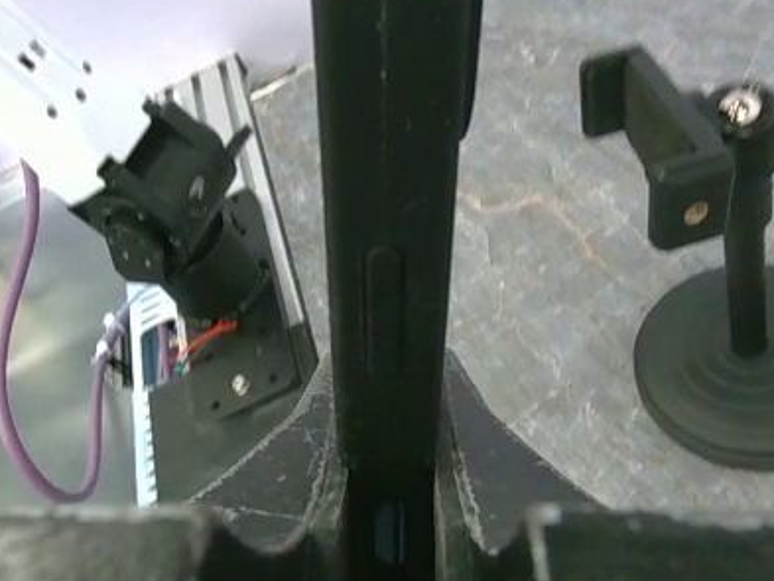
- Give me the side offset to the phone stand at pixel <757, 365>, measured from the fingertips. I need it in centimeters.
- 16.9 cm to the right.
- How much farther forward along the tool axis is the phone stand at pixel <757, 365> than the fingertips (centimeters)?
- 11.6 cm more.
